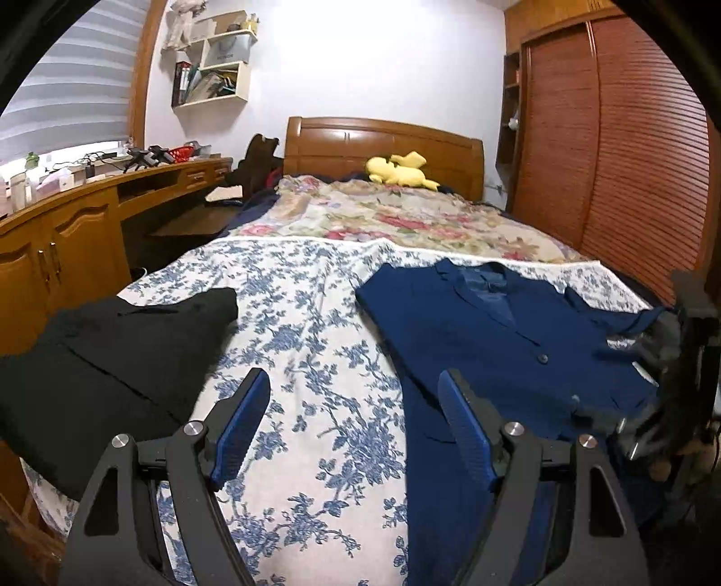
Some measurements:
Comparing the spot at (271,439) and the spot at (472,298), the more distant object is the spot at (472,298).
In the depth comparison of the spot at (271,187) and the spot at (357,308), the closer one is the spot at (357,308).
Between the spot at (464,336) and the spot at (565,210), the one that lies farther from the camera is the spot at (565,210).
